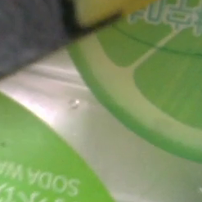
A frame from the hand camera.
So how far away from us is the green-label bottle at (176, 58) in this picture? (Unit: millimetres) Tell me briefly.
Seen from the camera, the green-label bottle at (176, 58) lies at a depth of 56 mm.

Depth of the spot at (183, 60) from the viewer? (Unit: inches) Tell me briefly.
From where the picture was taken, the spot at (183, 60) is about 2.2 in away.

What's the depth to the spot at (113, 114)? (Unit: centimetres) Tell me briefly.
Relative to the camera, the spot at (113, 114) sits at a depth of 5.8 cm.

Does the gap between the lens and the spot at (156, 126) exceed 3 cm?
Yes.

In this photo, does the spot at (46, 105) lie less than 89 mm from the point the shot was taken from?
Yes.

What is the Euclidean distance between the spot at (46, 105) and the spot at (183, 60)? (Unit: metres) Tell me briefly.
The distance from the spot at (46, 105) to the spot at (183, 60) is 0.025 m.

